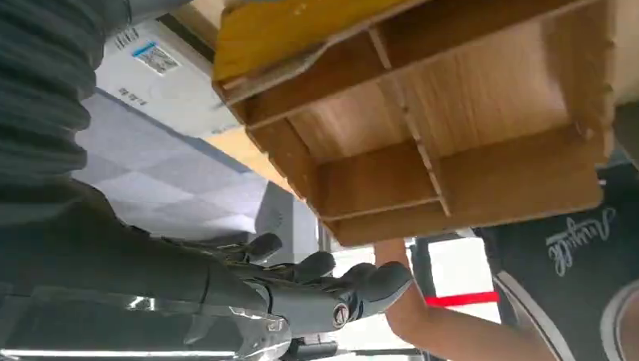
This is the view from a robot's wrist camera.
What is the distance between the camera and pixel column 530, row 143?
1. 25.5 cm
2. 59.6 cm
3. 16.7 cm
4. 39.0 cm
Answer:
1. 25.5 cm
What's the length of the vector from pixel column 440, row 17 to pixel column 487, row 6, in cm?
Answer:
2.3 cm
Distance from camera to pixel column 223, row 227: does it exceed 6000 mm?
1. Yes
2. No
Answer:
2. No
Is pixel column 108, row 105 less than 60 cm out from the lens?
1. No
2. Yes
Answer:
1. No
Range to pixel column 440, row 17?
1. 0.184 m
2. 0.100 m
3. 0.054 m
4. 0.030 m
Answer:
1. 0.184 m
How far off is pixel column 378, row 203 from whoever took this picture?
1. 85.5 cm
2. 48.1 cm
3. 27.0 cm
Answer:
3. 27.0 cm
